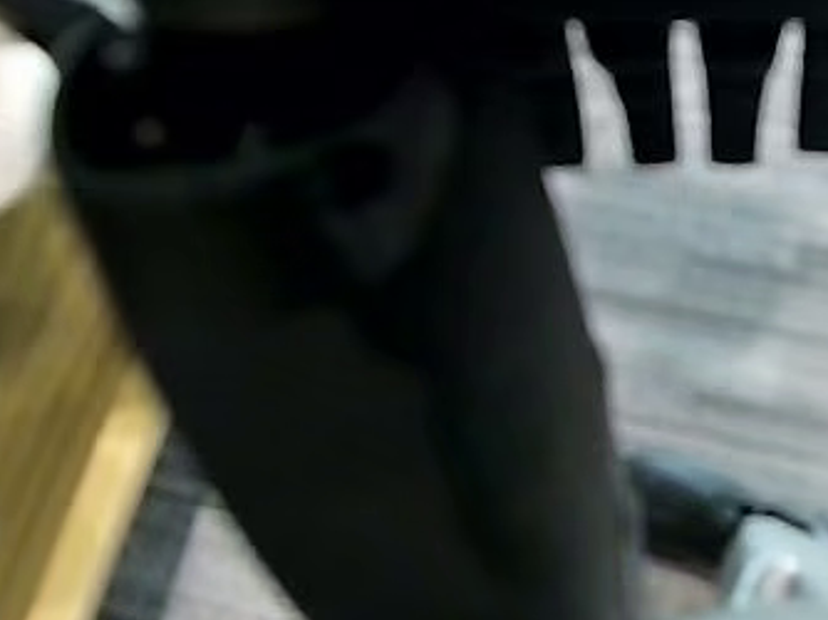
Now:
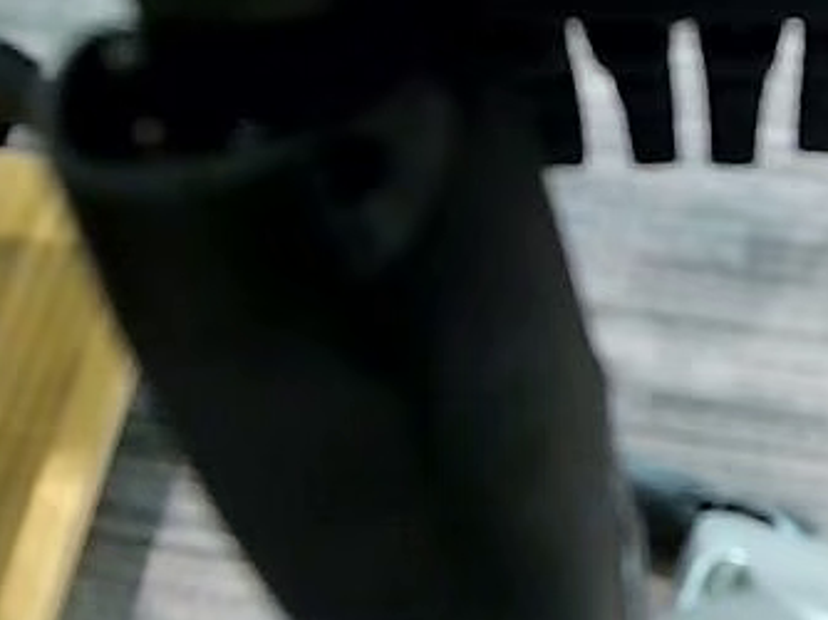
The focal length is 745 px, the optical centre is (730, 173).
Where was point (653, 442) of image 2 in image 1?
[694, 442]
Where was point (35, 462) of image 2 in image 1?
[95, 421]
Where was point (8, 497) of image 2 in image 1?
[71, 448]
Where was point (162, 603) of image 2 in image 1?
[206, 564]
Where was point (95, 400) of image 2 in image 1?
hidden
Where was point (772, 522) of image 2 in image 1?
[810, 531]
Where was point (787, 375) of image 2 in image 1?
out of view
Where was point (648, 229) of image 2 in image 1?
[701, 226]
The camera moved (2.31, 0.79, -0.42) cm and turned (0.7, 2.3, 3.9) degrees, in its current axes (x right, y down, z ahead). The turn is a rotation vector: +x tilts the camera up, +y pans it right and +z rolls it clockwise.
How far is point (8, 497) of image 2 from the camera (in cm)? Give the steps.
In image 1: (71, 448)
Lens distortion: too large to triangulate
Depth by eye ≈ 44.0 cm
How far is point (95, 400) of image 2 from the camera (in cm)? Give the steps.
In image 1: hidden, so can't triangulate
Depth by eye ≈ 45.9 cm
